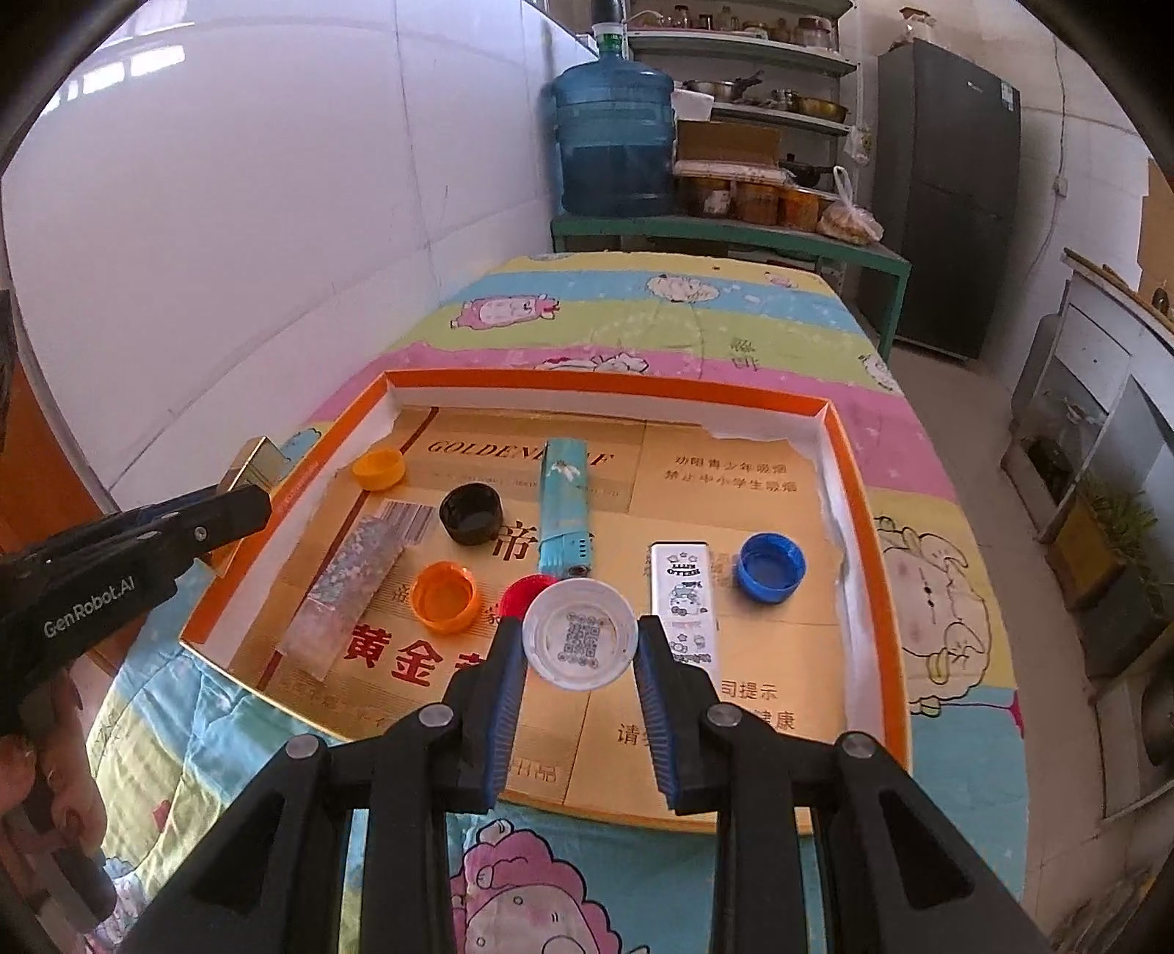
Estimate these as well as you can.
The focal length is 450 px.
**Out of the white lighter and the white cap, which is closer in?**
the white cap

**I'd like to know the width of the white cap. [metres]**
about 0.030 m

